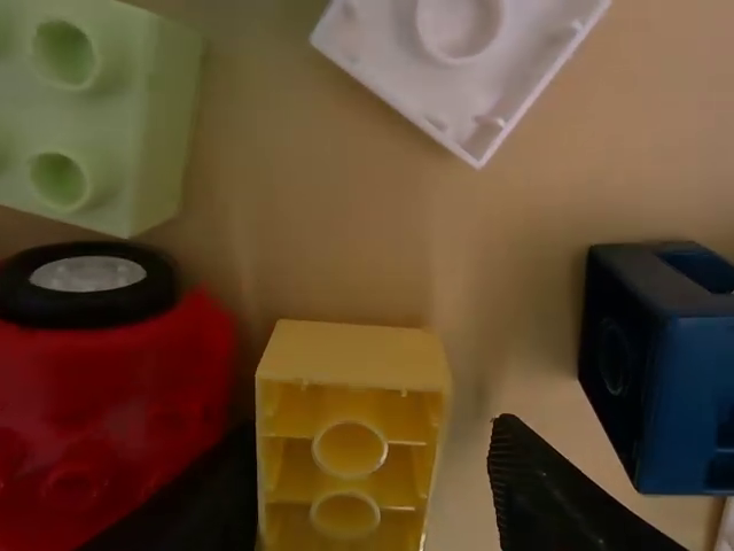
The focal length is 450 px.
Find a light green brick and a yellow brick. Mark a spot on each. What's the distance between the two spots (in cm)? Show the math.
Light green brick: pixel (103, 115), depth ≈ 6.0 cm
Yellow brick: pixel (349, 447), depth ≈ 8.0 cm
Difference in the image plane ≈ 6.1 cm
Depth difference = 8.0 − 6.0 = 2.0 cm
Straight-line distance = √(difference in the image plane² + depth difference²) = √(6.1² + 2.0²) = 6.4 cm
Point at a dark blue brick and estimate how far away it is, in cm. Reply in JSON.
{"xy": [661, 369], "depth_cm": 6.3}
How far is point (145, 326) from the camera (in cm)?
6.9
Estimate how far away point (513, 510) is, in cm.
8.2
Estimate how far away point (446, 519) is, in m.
0.115
